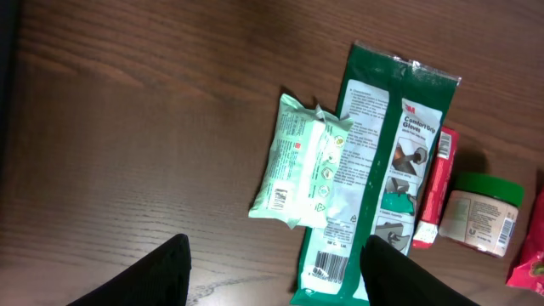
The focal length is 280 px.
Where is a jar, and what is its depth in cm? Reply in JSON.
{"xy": [486, 198], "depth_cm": 30.2}
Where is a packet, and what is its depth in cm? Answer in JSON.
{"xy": [426, 234], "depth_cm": 34.1}
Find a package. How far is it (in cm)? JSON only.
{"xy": [307, 148], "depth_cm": 27.9}
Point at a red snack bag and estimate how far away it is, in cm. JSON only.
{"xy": [528, 273], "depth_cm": 39.1}
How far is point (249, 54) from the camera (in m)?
0.293
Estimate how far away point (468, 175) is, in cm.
32.4
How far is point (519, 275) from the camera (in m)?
0.389
